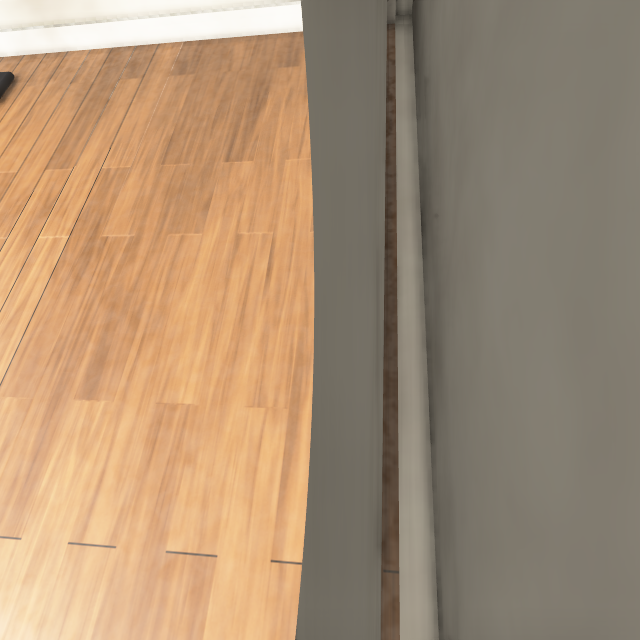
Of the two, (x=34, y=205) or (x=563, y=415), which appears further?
(x=34, y=205)

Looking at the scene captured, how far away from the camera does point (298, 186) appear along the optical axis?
1.661 metres

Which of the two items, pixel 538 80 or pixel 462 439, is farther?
pixel 462 439

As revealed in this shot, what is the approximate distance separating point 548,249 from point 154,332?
1.284 m

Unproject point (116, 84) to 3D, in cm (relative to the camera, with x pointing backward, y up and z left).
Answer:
(-216.9, 114.1, 98.6)

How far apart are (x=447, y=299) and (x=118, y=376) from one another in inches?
39.41

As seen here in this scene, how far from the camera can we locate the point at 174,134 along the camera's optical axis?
75.28 inches

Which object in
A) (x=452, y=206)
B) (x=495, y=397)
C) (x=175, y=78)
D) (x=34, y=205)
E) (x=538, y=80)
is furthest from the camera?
(x=175, y=78)

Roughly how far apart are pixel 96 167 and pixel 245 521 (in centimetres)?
155.5

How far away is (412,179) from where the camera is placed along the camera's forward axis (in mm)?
1609

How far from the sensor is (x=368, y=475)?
9.4 cm

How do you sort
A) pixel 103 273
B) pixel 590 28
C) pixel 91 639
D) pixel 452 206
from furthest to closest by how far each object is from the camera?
1. pixel 103 273
2. pixel 91 639
3. pixel 452 206
4. pixel 590 28

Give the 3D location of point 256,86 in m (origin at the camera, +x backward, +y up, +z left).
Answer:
(-2.019, 1.053, 0.286)

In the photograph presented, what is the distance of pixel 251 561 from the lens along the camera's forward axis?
3.433ft

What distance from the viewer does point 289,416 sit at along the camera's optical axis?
121.4cm

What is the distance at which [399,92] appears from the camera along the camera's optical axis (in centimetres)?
187.3

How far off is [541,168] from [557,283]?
96mm

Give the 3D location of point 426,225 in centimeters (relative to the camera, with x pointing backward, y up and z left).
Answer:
(-129.8, 27.4, -30.9)

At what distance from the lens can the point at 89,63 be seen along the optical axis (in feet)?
7.553

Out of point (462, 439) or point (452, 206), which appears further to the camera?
point (452, 206)

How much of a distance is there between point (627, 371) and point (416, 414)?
0.989 meters

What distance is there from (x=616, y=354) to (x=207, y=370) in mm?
1197

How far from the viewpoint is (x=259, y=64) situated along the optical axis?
6.915ft
